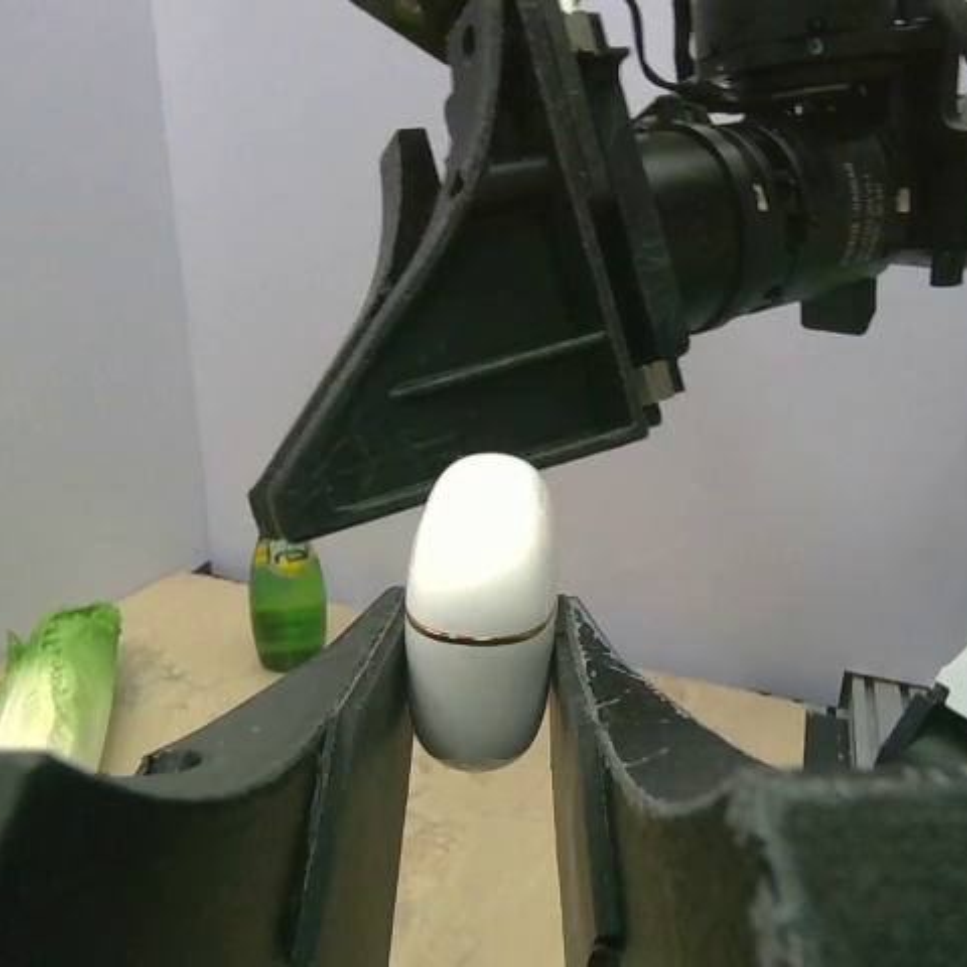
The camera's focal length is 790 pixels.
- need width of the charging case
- 2.2 cm
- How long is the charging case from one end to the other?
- close to 4.9 cm
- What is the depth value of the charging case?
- Estimated at 10.7 cm.
